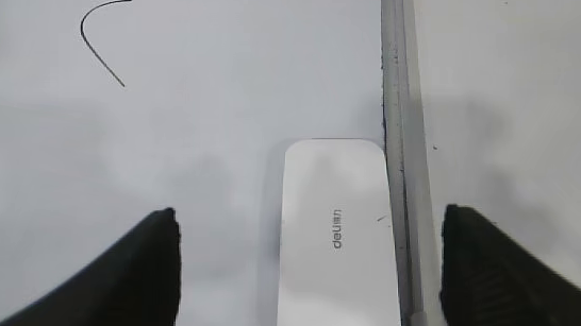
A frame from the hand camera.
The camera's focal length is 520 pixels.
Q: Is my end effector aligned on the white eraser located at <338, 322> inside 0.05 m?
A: no
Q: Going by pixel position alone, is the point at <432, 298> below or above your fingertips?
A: below
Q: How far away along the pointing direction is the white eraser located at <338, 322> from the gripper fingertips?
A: 0.094 m
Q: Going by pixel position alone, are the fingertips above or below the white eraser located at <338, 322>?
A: above
